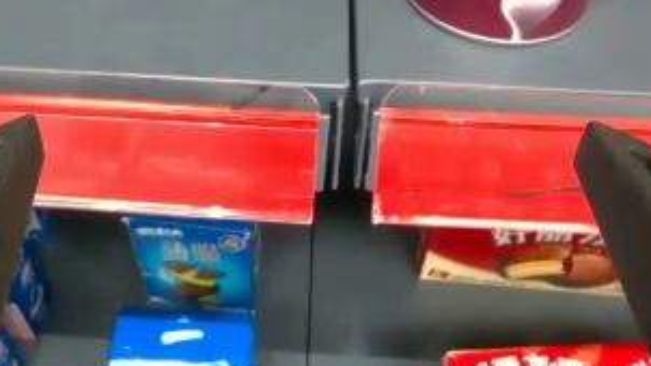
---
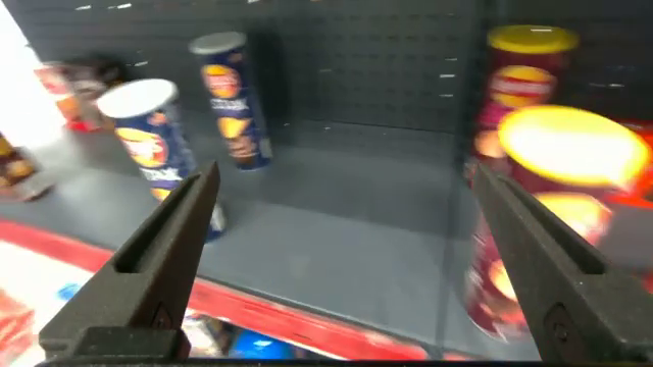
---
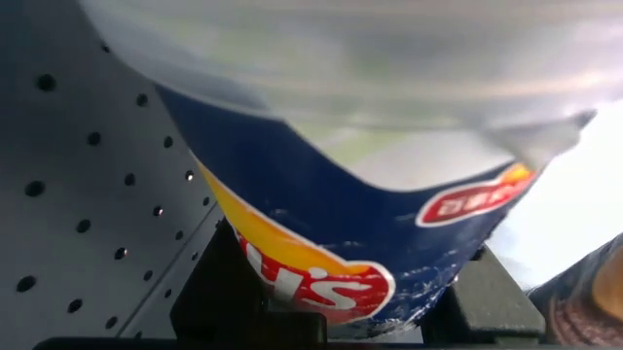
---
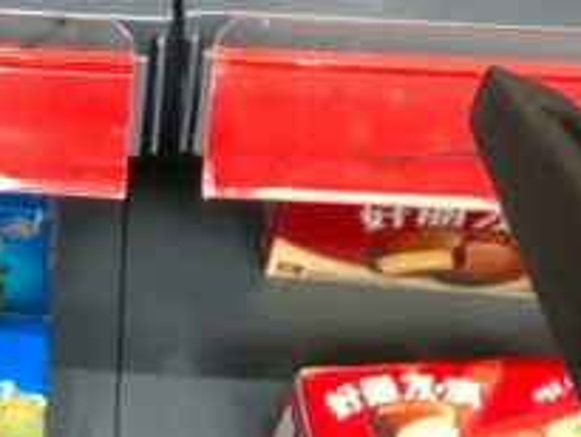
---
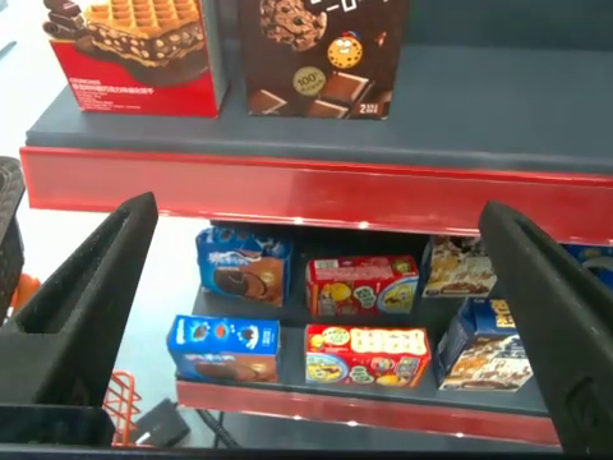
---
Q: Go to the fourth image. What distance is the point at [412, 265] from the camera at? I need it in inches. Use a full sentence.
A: The camera sees the point at [412, 265] at a depth of 26.3in.
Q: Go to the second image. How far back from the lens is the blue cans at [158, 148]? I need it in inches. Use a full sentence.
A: The depth of the blue cans at [158, 148] is 13.3in.
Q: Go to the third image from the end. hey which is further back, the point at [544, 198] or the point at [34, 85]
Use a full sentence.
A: Looking at the point at [544, 198] and the point at [34, 85], the one further back is the point at [544, 198].
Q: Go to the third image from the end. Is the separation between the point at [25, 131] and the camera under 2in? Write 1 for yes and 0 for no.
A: 0
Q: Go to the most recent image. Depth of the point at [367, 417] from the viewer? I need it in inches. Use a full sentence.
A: The distance from the camera to the point at [367, 417] is 22.2in.
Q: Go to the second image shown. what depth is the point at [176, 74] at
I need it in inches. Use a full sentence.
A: The camera is separated from the point at [176, 74] by 25.6in.
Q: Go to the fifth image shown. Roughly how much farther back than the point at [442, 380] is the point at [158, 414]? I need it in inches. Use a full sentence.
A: Seen from the camera, the point at [158, 414] lies further off than the point at [442, 380] by about 15.6in.
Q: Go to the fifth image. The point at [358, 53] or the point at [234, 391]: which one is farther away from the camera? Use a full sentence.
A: Of the point at [358, 53] and the point at [234, 391], the camera is farther from the point at [234, 391].
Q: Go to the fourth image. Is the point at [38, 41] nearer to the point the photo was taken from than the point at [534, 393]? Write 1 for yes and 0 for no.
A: 1
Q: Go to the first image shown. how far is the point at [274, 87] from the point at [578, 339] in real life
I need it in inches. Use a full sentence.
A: Measured in 3D, the distance from the point at [578, 339] to the point at [274, 87] is 19.2in.
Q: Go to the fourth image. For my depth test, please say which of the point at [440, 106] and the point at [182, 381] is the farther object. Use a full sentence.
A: Of the point at [440, 106] and the point at [182, 381], the camera is farther from the point at [182, 381].
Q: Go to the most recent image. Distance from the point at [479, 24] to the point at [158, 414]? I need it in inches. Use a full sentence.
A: The real-world distance between the point at [158, 414] and the point at [479, 24] is approximately 38.1in.
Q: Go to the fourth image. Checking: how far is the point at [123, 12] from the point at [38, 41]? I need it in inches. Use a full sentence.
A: The distance separating the point at [123, 12] and the point at [38, 41] is roughly 0.9in.
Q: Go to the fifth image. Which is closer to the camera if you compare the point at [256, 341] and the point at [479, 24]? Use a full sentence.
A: Between the point at [256, 341] and the point at [479, 24], the one more in the foreground is the point at [479, 24].
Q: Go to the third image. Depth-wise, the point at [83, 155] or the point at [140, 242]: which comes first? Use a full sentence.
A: The point at [83, 155] and the point at [140, 242] differ in depth, and the closer of them is the point at [83, 155].
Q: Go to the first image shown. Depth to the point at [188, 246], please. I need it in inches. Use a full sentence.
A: Seen from the camera, the point at [188, 246] lies at a depth of 21.7in.
